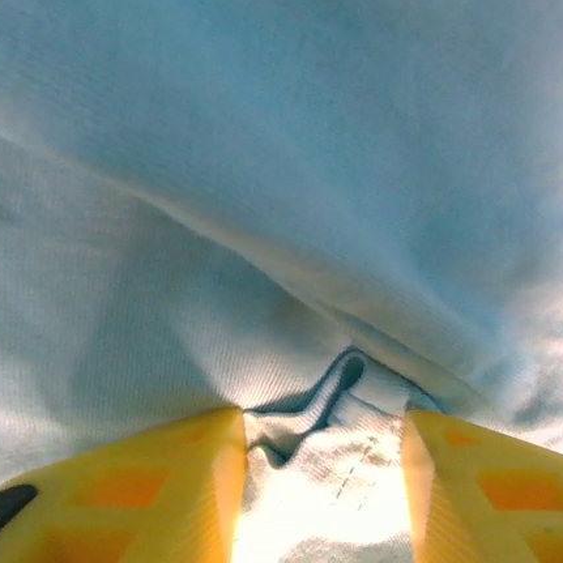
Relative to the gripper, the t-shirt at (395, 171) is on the right.
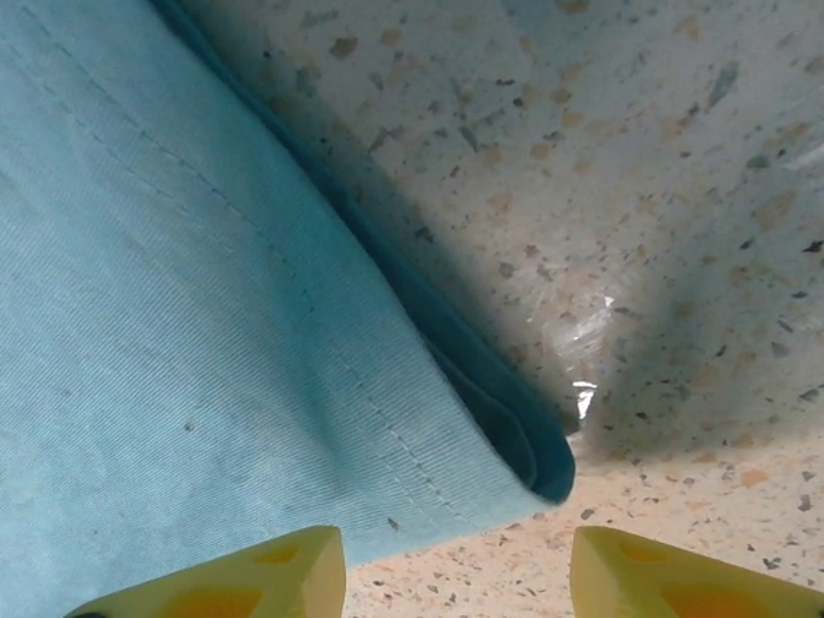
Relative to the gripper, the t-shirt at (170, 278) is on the left.
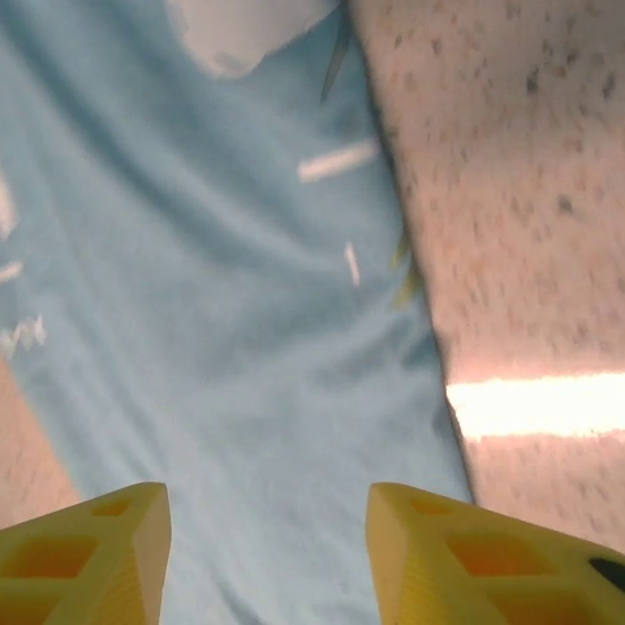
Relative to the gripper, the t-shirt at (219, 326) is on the left.
